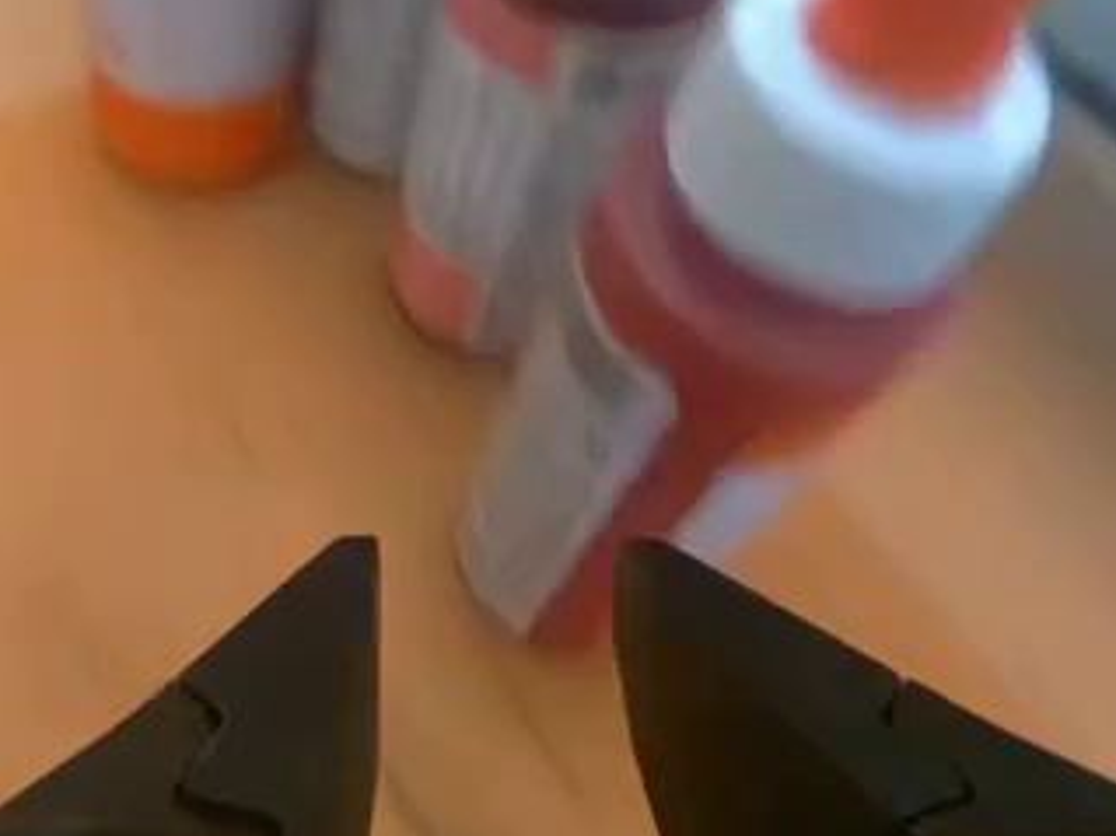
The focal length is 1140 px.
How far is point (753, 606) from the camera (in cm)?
8.8
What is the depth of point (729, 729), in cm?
7.9
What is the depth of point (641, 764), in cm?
9.7
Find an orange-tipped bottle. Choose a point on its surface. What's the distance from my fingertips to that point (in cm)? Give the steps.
Where the fingertips would meet: pixel (501, 580), depth ≈ 10.9 cm
Orange-tipped bottle: pixel (788, 222), depth ≈ 10.0 cm
Ahead = object depth - fingertip depth = 10.0 - 10.9 = -0.9 cm
Right of the fingertips ≈ 2.5 cm
Down from the fingertips ≈ -3.3 cm
Straight-line distance = sqrt(ahead^2 + right^2 + down^2) = sqrt((-0.9)^2 + 2.5^2 + (-3.3)^2) = 4.2 cm
